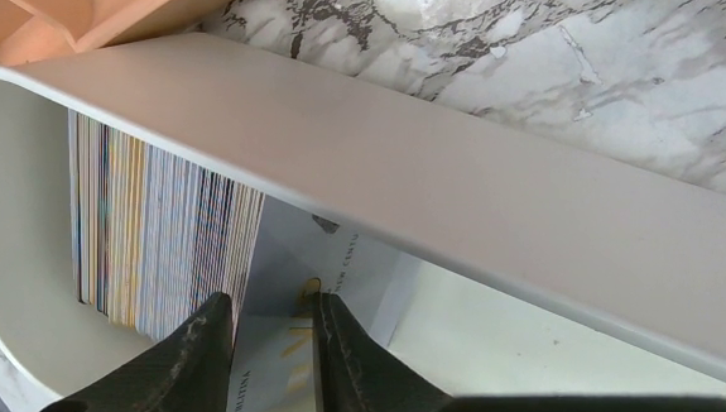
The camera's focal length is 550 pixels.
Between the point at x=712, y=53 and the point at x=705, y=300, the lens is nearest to the point at x=705, y=300.
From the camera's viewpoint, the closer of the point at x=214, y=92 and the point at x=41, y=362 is the point at x=214, y=92.
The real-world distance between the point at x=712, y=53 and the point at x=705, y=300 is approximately seven centimetres.
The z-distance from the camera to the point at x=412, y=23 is sixteen centimetres.
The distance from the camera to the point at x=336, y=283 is fifteen centimetres.
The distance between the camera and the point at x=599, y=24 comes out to fourteen centimetres.
